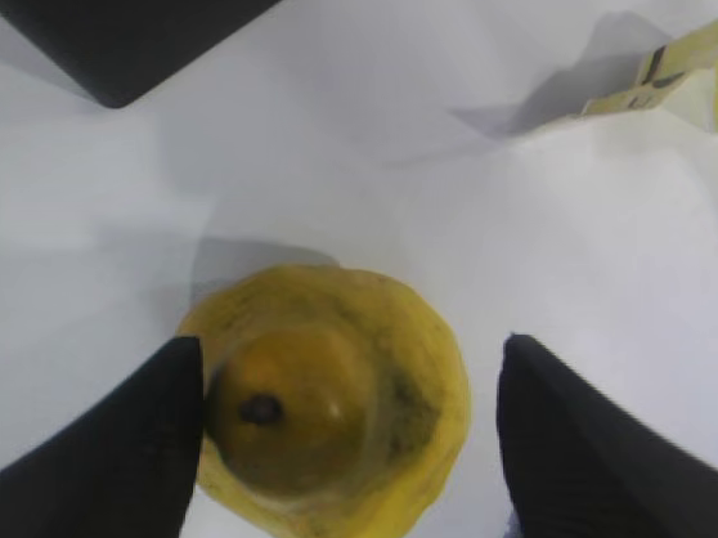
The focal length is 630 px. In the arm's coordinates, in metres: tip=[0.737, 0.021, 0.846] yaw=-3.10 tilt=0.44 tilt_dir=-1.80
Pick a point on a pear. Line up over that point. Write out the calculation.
Pear: at (340, 403)
Spot straight below the gripper: (352, 380)
Offset right in the picture ≈ -0.004 m
Offset up in the picture ≈ -0.002 m
Picture right, in the arm's axes = (cos(yaw), sin(yaw)) = (cos(-3.10), sin(-3.10)) = (-0.999, -0.042)
Picture up, in the arm's axes = (-sin(yaw), cos(yaw)) = (0.042, -0.999)
Move = offset right × picture right + offset up × picture up = -0.004 × (-0.999, -0.042) + (-0.002) × (0.042, -0.999) = (0.004, 0.002) m
Target = tip + move = (0.737, 0.021) + (0.004, 0.002) = (0.741, 0.023) m
Length of the move = √(0.004² + 0.002²) = 0.004 m
Lined up before the move (within 0.02 m)? 0.004 < 0.02, so yes
